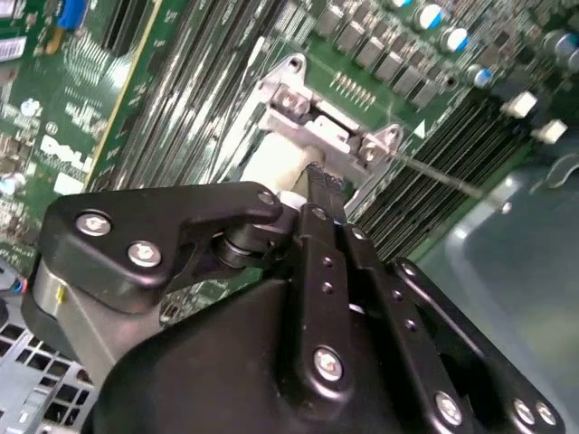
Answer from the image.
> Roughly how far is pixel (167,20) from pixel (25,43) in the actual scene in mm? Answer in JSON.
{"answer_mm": 51}
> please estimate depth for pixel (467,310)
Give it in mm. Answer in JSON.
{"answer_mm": 166}
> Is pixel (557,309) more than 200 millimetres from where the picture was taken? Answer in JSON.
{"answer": false}
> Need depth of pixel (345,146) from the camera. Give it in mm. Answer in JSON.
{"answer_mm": 167}
